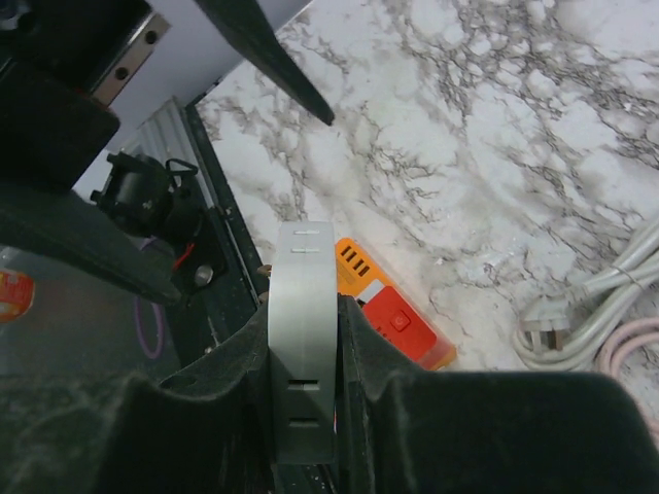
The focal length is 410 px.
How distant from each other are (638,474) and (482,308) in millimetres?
360

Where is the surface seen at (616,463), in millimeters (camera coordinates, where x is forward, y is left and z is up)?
(30, -21, -16)

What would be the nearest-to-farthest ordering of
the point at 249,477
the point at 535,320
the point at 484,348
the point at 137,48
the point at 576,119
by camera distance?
the point at 249,477
the point at 137,48
the point at 535,320
the point at 484,348
the point at 576,119

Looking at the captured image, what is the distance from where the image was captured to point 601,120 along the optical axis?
376mm

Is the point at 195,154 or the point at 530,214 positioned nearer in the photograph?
the point at 530,214

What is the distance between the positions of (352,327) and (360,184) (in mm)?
383

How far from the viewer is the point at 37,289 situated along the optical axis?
70.7 centimetres

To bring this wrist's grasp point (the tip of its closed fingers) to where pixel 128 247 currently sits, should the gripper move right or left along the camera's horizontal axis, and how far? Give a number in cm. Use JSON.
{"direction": "left", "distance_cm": 7.8}

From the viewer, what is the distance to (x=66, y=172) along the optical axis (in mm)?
173

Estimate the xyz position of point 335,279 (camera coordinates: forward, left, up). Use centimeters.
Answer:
(9.9, -0.1, -0.7)

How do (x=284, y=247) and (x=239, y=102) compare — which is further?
(x=239, y=102)

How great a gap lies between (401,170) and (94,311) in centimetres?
50.7

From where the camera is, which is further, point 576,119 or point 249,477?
point 576,119

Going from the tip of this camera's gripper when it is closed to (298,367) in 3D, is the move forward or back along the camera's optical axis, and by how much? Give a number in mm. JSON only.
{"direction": "back", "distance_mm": 53}

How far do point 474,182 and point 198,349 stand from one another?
1.234 feet

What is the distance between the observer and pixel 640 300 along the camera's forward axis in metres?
0.32

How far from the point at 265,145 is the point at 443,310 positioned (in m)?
0.34

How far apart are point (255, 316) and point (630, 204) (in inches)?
14.27

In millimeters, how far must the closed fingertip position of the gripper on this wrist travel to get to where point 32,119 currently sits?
128

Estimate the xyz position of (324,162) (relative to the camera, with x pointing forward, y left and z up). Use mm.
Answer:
(512, 10, 111)

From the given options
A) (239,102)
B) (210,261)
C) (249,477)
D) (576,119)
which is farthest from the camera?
(239,102)

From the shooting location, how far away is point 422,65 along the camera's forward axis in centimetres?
49.4

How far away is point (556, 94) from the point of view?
40.4 cm

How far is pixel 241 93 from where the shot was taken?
64.0 centimetres

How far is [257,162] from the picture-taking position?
568 mm

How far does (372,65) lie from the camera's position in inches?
20.98

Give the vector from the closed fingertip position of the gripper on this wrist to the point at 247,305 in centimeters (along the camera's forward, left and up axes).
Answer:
(34.0, 9.7, -4.7)
